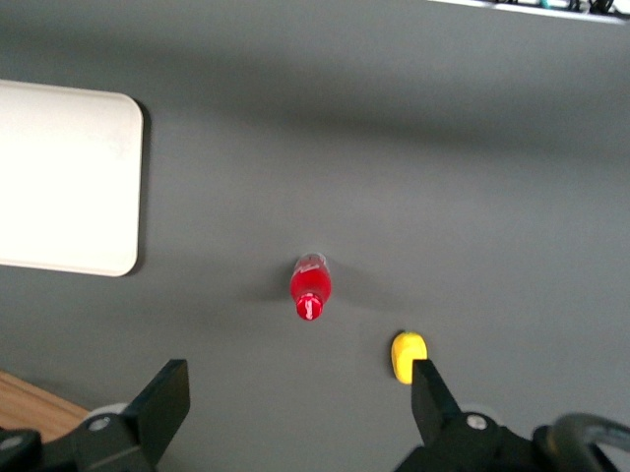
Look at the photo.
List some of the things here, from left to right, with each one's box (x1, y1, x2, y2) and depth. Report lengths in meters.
white tray: [0, 81, 143, 276]; 0.550 m
brown wooden board: [0, 372, 89, 442]; 0.563 m
red bottle: [290, 253, 332, 321]; 0.440 m

